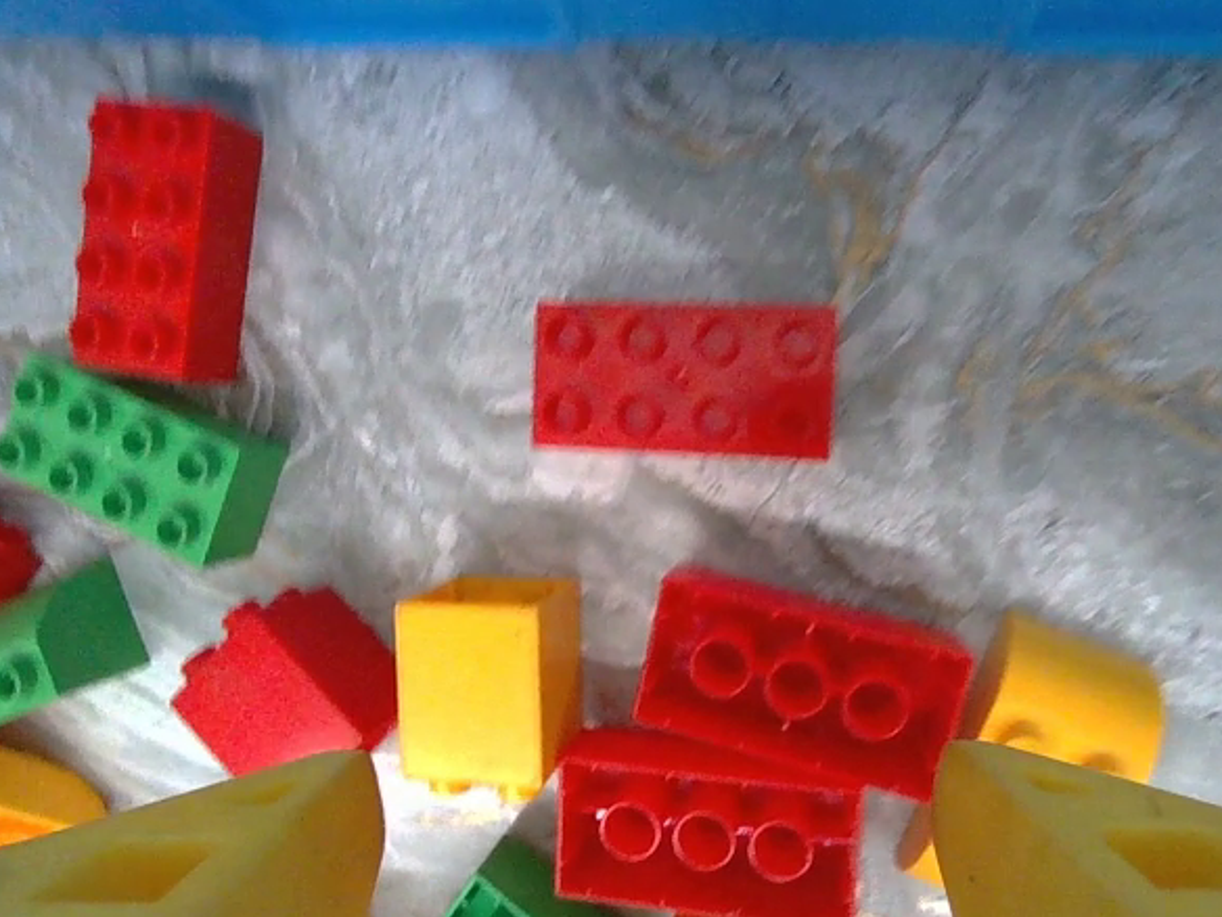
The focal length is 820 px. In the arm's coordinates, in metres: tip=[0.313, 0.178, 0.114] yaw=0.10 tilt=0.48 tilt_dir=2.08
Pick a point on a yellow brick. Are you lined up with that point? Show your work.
Yellow brick: at (484, 685)
Spot straight below the gripper: (730, 647)
Offset right in the image ≈ -0.049 m
Offset up in the image ≈ -0.007 m
Image right, in the arm's axes = (cos(yaw), sin(yaw)) = (cos(0.10), sin(0.10)) = (0.995, 0.100)
Image up, in the arm's axes = (-sin(yaw), cos(yaw)) = (-0.100, 0.995)
Move = offset right · image right + offset up · image up = -0.049 · (0.995, 0.100) + (-0.007) · (-0.100, 0.995) = (-0.048, -0.012) m
New position = tip + move = (0.313, 0.178) + (-0.048, -0.012) = (0.265, 0.166) m
Distance to move = √((-0.048)² + (-0.012)²) = 0.049 m
Lined up (within 0.02 m)? 0.049 ≥ 0.02, so no
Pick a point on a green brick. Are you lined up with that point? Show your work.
Green brick: at (143, 457)
Spot straight below the gripper: (730, 647)
Offset right in the image ≈ -0.137 m
Offset up in the image ≈ 0.042 m
Image right, in the arm's axes = (cos(yaw), sin(yaw)) = (cos(0.10), sin(0.10)) = (0.995, 0.100)
Image up, in the arm's axes = (-sin(yaw), cos(yaw)) = (-0.100, 0.995)
Move = offset right · image right + offset up · image up = -0.137 · (0.995, 0.100) + 0.042 · (-0.100, 0.995) = (-0.141, 0.028) m
New position = tip + move = (0.313, 0.178) + (-0.141, 0.028) = (0.172, 0.206) m
Distance to move = √((-0.141)² + 0.028²) = 0.144 m
Lined up (within 0.02 m)? 0.144 ≥ 0.02, so no
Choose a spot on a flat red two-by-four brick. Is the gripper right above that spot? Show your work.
Flat red two-by-four brick: at (687, 379)
Spot straight below the gripper: (730, 647)
Offset right in the image ≈ -0.008 m
Offset up in the image ≈ 0.055 m
Image right, in the arm's axes = (cos(yaw), sin(yaw)) = (cos(0.10), sin(0.10)) = (0.995, 0.100)
Image up, in the arm's axes = (-sin(yaw), cos(yaw)) = (-0.100, 0.995)
Move = offset right · image right + offset up · image up = -0.008 · (0.995, 0.100) + 0.055 · (-0.100, 0.995) = (-0.013, 0.054) m
New position = tip + move = (0.313, 0.178) + (-0.013, 0.054) = (0.300, 0.232) m
Distance to move = √((-0.013)² + 0.054²) = 0.056 m
Lined up (within 0.02 m)? 0.056 ≥ 0.02, so no
